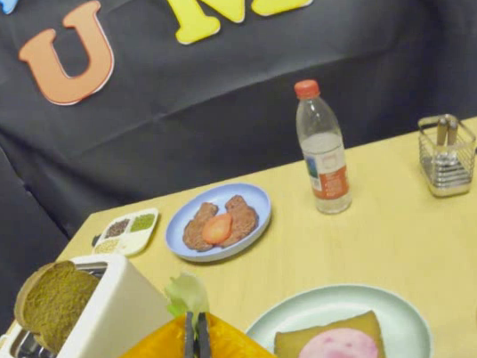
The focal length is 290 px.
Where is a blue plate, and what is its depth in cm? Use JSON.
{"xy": [217, 194], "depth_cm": 61.3}
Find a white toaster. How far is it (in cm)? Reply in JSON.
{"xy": [126, 314], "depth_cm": 23.9}
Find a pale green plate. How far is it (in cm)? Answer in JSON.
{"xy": [332, 303], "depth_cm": 29.1}
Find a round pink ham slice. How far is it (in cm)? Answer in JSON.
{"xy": [340, 352], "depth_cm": 21.6}
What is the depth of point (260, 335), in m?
0.28
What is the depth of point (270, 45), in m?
0.60
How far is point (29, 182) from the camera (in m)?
0.90
